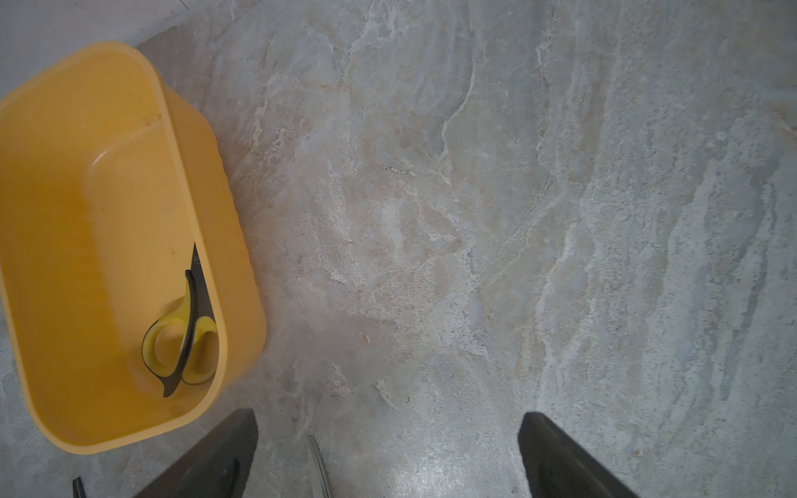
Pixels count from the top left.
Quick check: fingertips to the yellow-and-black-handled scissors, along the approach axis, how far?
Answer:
125 mm.
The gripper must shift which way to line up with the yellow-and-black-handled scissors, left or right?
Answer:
Left.
